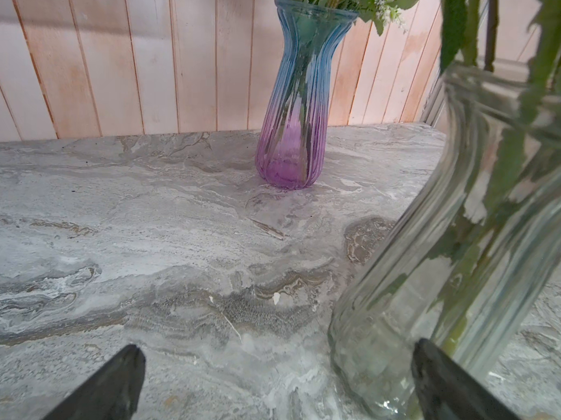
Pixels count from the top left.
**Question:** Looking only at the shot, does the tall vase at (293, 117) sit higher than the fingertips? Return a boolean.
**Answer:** True

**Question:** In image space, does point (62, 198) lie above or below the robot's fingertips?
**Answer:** Above

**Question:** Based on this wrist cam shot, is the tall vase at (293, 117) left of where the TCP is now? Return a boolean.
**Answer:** False

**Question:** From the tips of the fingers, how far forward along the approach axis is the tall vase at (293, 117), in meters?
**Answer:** 0.306 m

